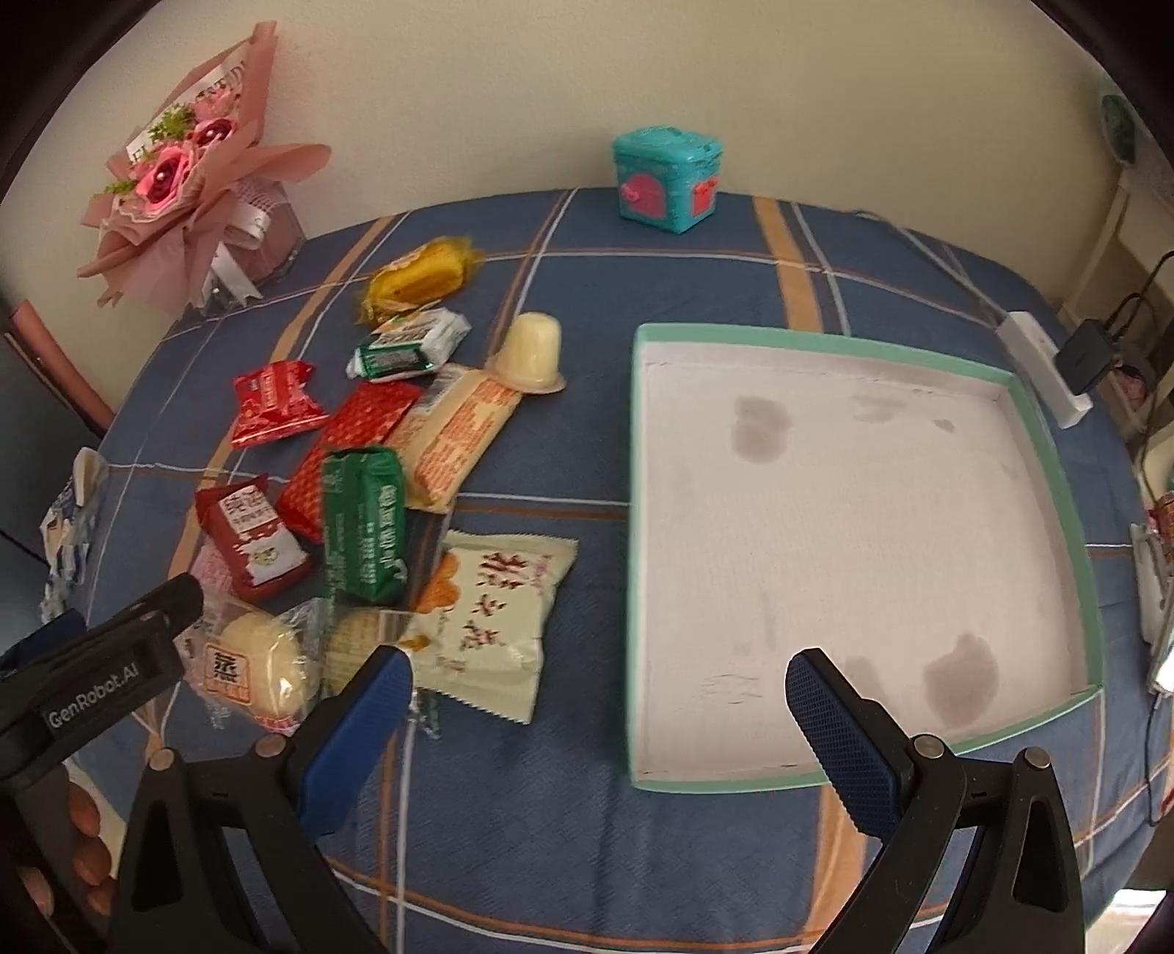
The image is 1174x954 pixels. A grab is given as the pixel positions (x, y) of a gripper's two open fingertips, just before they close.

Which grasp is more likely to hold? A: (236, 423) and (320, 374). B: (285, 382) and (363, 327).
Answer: A

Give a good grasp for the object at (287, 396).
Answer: [[236, 460], [319, 386]]

